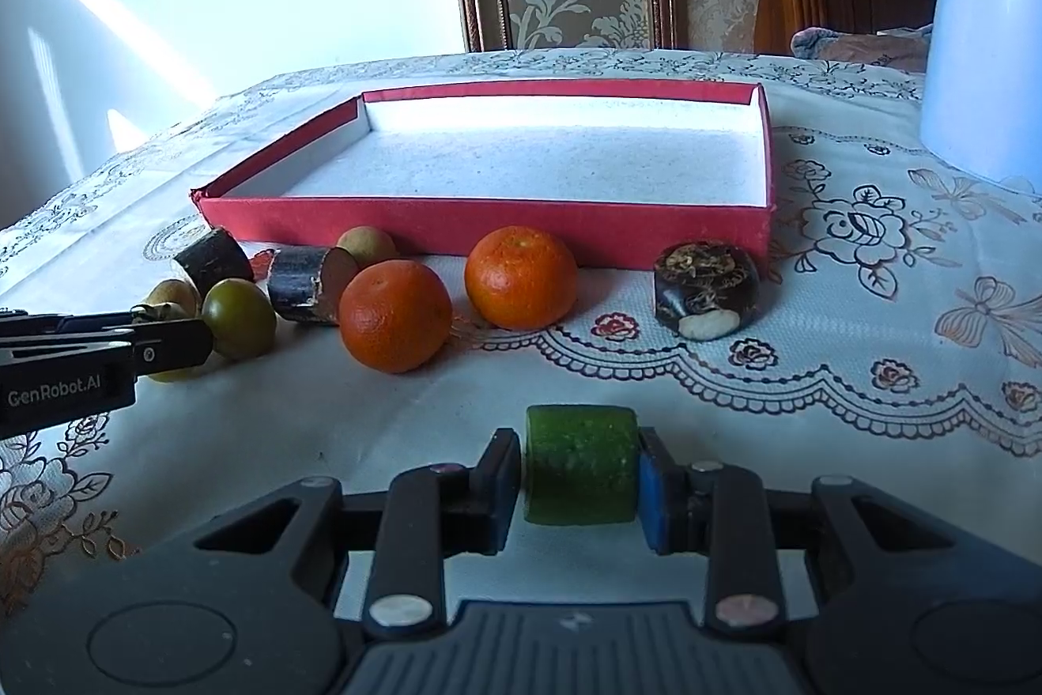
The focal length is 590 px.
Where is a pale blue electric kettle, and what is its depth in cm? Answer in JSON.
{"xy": [1024, 99], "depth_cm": 27.7}
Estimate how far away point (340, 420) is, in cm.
19.3
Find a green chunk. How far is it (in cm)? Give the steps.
Position in the image: (580, 448)
Edge pixels: (581, 406), (581, 524)
Apparent span = 524 - 406 = 118 px
Physical span: about 2.8 cm
Depth = focal length * physical span / apparent span = 590 * 2.8 / 118 = 14.0 cm
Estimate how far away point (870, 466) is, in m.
0.156
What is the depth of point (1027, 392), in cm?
16.5
